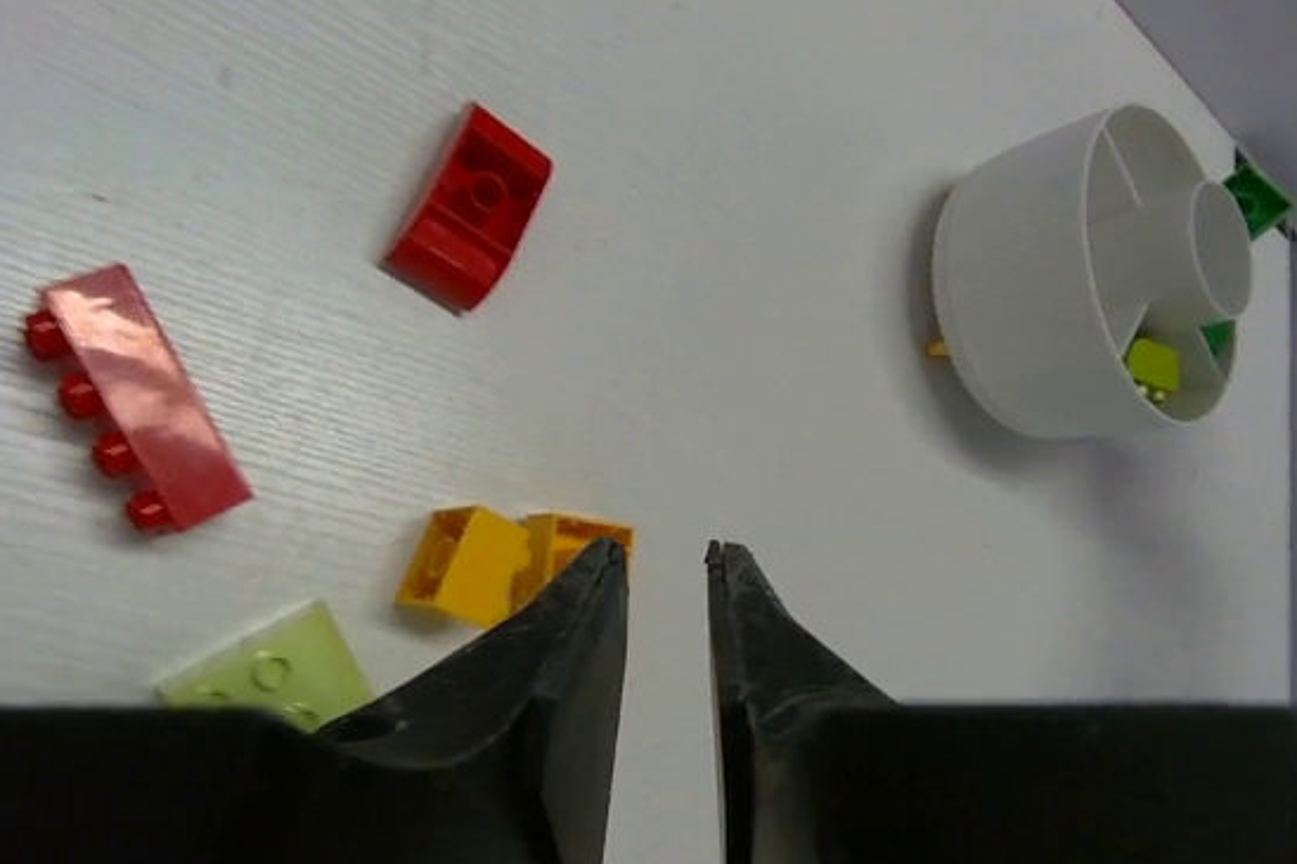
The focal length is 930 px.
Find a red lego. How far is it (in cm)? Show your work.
Position in the image: (93, 318)
Endpoints: (64, 282), (198, 522)
Span in pixels = √((198 - 64)² + (522 - 282)²) = 275 px
Actual span ≈ 6.2 cm
Depth = focal length · actual span / span in pixels = 930 · 6.2 / 275 = 21.0 cm
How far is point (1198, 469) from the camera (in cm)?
63.2
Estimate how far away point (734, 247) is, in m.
0.382
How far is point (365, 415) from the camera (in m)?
0.281
